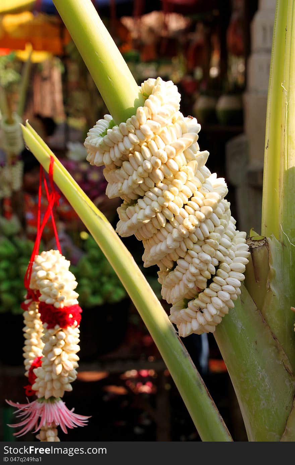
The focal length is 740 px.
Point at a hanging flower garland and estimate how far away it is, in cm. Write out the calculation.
Pixel: (48, 337)
Edge pixels: (48, 439), (51, 160)
Size in the image = sqrt((51 - 48)^2 + (439 - 160)^2) = 279 px
Real size ≈ 24.5 cm
Depth = focal length * real size / size in the image = 740 * 24.5 / 279 = 65.0 cm
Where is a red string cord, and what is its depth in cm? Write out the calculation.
Pixel: (46, 217)
Edge pixels: (28, 288), (52, 157)
Size in the image = sqrt((52 - 28)^2 + (288 - 157)^2) = 133 px
Real size ≈ 12.1 cm
Depth = focal length * real size / size in the image = 740 * 12.1 / 133 = 67.3 cm
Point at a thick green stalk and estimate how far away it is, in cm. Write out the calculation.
Pixel: (141, 301)
Edge pixels: (22, 126), (225, 440)
Size in the image = sqrt((225 - 22)^2 + (440 - 126)^2) = 374 px
Real size ≈ 31.0 cm
Depth = focal length * real size / size in the image = 740 * 31.0 / 374 = 61.3 cm
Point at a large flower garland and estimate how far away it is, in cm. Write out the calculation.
Pixel: (172, 206)
Edge pixels: (140, 87), (217, 323)
Size in the image = sqrt((217 - 140)^2 + (323 - 87)^2) = 248 px
Real size ≈ 19.4 cm
Depth = focal length * real size / size in the image = 740 * 19.4 / 248 = 57.9 cm
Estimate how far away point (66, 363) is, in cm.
64.2
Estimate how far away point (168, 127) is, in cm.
57.3
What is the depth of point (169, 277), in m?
0.592
